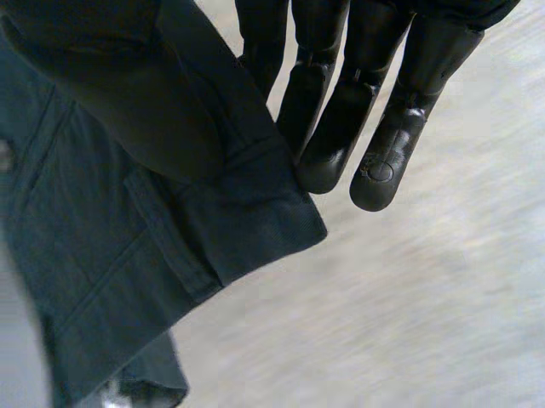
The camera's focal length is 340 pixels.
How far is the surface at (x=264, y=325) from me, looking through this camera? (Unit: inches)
Estimated at 20.9 in.
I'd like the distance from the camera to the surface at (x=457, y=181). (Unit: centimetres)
Close to 55.3 cm.
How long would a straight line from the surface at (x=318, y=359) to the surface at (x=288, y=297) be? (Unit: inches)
That's roughly 4.1 in.
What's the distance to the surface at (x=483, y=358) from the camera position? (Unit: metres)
Roughly 0.494 m from the viewpoint.
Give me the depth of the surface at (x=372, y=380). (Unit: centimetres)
49.9 cm or so.
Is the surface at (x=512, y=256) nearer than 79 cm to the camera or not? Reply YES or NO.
YES
